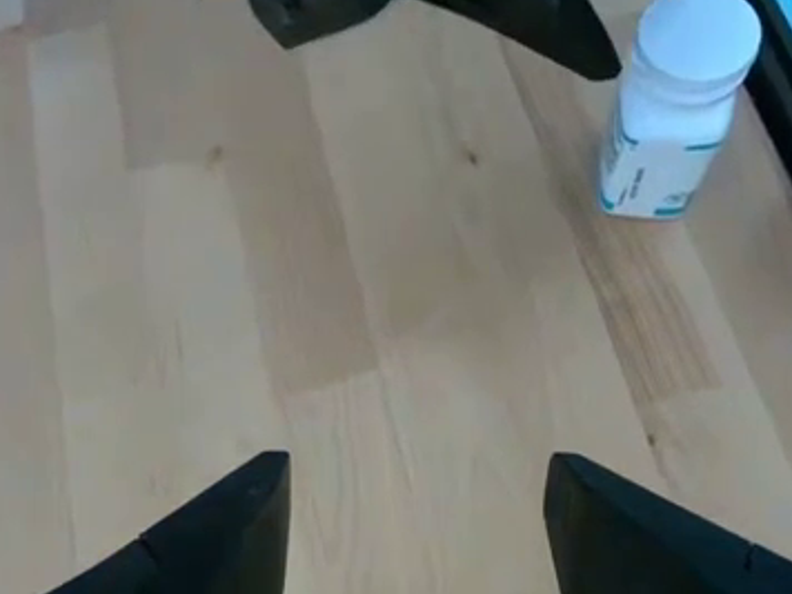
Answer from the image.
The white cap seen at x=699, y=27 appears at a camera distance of 24 centimeters.
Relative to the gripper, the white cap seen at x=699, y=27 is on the right.
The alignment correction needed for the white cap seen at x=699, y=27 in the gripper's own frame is 10 centimeters right and 8 centimeters up.
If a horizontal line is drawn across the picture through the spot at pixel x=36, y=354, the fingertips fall below it.
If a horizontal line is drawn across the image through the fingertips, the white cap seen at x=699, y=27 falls above it.
